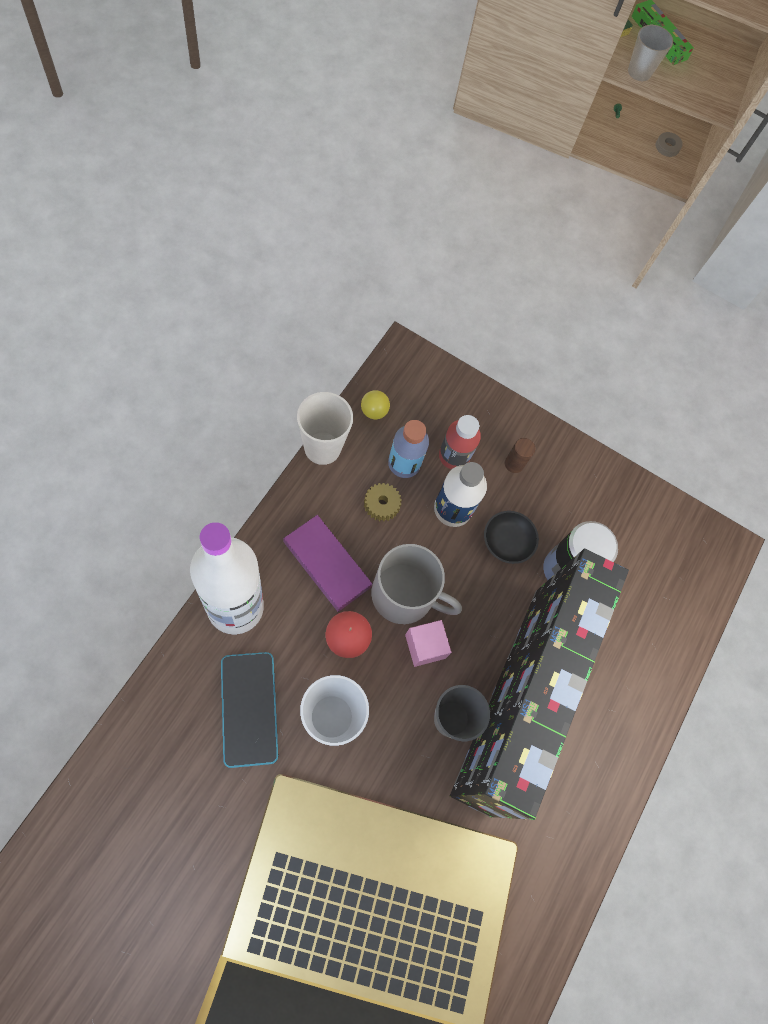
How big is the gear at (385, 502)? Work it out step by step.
Actual size ≈ 5.1 cm
Edges: (364, 502), (400, 502)
Size in the image = 400 - 364 = 36 px
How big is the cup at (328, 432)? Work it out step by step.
Actual size ≈ 9.9 cm
Edges: (319, 392), (335, 459)
Size in the image = √((335 - 319)² + (459 - 392)²) = 69 px
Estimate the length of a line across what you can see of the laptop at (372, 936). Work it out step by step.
Actual size ≈ 31.5 cm
Edges: (238, 898), (493, 972)
Size in the image = √((493 - 238)² + (972 - 898)²) = 266 px
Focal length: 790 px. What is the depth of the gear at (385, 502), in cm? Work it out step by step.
Depth = focal length × actual size / size in the image = 790 × 5.1 / 36 = 111.9 cm
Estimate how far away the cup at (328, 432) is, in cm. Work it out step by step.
Depth = focal length × actual size / size in the image = 790 × 9.9 / 69 = 113.3 cm
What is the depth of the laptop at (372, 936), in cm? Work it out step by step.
Depth = focal length × actual size / size in the image = 790 × 31.5 / 266 = 93.6 cm
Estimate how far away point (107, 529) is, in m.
1.733
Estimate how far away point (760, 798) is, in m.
1.683
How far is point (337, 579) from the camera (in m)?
1.082
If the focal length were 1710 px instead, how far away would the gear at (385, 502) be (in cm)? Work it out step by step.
Depth = focal length × actual size / size in the image = 1710 × 5.1 / 36 = 242.2 cm
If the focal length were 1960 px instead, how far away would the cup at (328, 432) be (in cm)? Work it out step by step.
Depth = focal length × actual size / size in the image = 1960 × 9.9 / 69 = 281.2 cm
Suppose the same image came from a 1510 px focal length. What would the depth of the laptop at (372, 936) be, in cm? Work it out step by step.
Depth = focal length × actual size / size in the image = 1510 × 31.5 / 266 = 178.8 cm
